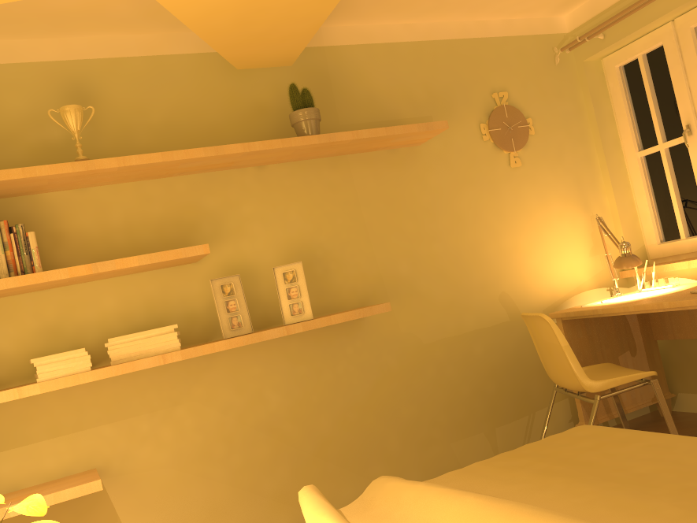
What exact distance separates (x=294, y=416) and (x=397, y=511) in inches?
53.5

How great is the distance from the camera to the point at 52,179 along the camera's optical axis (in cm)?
273

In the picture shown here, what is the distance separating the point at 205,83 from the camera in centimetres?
327

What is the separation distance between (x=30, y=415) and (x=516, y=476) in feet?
6.32

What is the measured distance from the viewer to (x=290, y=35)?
9.60 feet

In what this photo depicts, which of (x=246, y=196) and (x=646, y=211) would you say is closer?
(x=246, y=196)

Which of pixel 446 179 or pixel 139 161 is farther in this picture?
pixel 446 179

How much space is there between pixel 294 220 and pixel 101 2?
124 cm

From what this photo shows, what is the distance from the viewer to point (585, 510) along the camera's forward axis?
64.6 inches

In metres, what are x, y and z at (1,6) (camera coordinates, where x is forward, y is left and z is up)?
(2.68, 1.32, 0.97)

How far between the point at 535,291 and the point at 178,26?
2284 mm

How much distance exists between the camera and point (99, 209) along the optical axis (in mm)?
3007

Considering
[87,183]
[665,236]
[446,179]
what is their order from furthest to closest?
[665,236] → [446,179] → [87,183]

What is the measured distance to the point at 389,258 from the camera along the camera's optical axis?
11.6 ft

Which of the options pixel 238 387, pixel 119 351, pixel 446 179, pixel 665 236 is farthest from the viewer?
pixel 665 236

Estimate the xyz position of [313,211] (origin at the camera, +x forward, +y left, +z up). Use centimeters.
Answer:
(340, 17, 24)

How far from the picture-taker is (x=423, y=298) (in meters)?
3.57

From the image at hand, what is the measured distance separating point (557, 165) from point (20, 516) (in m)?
3.22

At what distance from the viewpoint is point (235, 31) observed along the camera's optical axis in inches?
109

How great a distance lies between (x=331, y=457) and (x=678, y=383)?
2053 mm

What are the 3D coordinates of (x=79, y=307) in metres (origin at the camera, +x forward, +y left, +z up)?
(2.92, 1.12, -0.19)

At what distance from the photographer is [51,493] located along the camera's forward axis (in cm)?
252

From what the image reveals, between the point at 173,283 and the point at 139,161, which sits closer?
the point at 139,161
